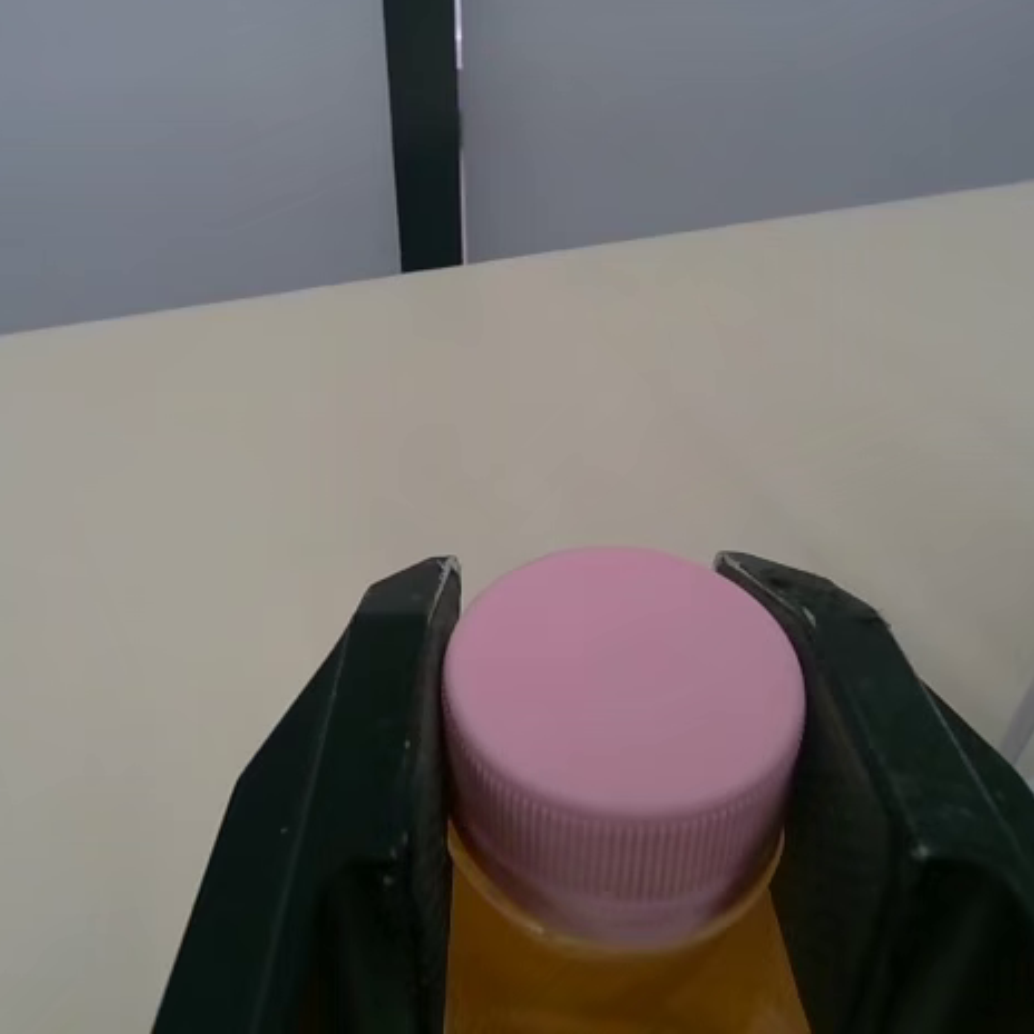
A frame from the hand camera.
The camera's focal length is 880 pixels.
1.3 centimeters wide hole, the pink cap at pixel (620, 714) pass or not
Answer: No.
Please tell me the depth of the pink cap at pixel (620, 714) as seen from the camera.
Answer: Roughly 7.0 centimeters.
